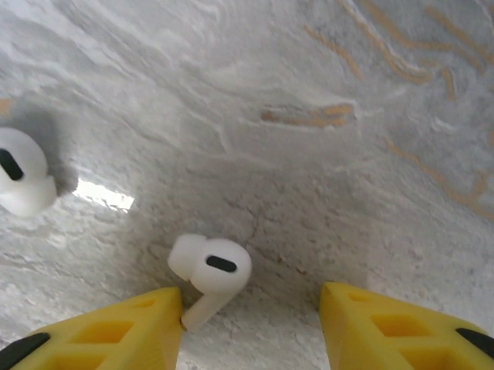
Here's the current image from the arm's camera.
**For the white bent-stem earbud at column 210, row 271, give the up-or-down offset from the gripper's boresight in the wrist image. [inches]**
0.7 in up

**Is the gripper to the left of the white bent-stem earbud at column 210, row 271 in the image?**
No

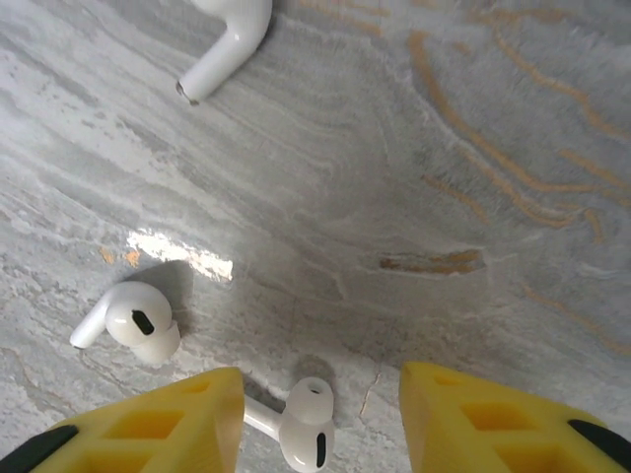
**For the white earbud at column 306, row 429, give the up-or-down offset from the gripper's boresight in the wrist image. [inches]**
0.7 in down

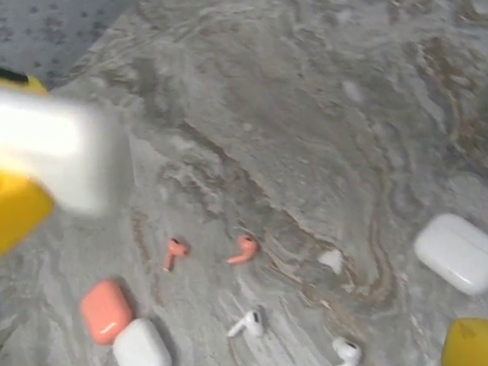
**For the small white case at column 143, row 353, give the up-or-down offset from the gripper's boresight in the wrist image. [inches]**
9.4 in down

